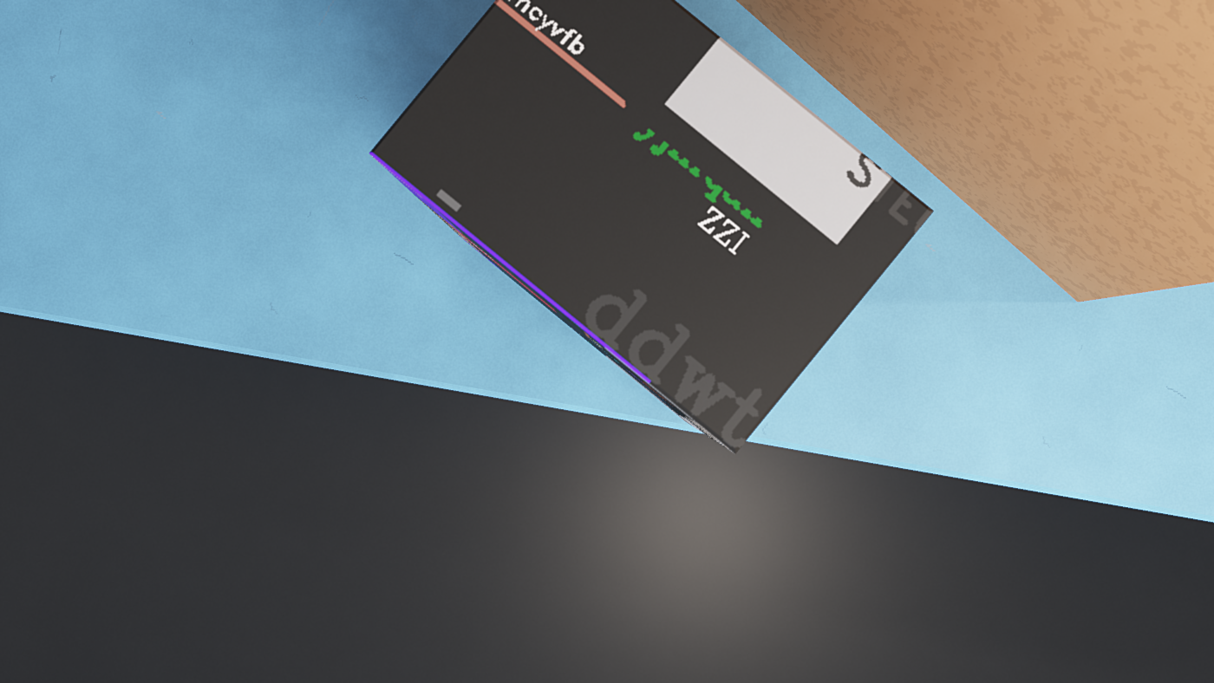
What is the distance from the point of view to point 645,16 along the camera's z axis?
0.795 ft

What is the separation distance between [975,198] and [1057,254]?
3.1 cm

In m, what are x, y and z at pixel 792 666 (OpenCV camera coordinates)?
(0.166, 0.292, 1.101)

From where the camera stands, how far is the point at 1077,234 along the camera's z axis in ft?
1.158

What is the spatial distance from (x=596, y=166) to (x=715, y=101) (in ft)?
0.088

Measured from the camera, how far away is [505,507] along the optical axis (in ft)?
3.626

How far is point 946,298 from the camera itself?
0.402 m

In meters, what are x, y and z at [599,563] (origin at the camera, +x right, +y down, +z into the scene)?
(-0.007, 0.200, 1.104)

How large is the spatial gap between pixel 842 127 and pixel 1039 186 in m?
0.078

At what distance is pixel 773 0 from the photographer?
37.9 centimetres

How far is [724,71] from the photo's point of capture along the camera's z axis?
24.2 cm

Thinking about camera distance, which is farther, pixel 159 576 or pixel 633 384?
pixel 159 576

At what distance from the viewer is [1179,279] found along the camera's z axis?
32.6cm

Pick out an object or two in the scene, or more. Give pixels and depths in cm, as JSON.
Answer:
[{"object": "box", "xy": [654, 197], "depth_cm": 24.2}]

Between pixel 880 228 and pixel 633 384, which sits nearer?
pixel 880 228

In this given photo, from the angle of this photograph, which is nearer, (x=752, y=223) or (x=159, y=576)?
(x=752, y=223)

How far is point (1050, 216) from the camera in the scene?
35.7 centimetres

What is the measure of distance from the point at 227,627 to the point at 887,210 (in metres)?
0.989
